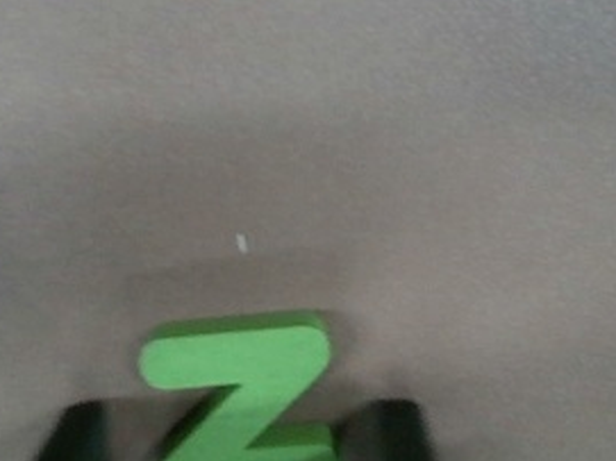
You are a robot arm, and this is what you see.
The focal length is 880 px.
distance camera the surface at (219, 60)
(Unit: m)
0.148
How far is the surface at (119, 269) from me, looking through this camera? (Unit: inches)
6.1
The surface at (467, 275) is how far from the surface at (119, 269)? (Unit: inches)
2.4
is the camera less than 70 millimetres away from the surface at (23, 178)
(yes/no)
No
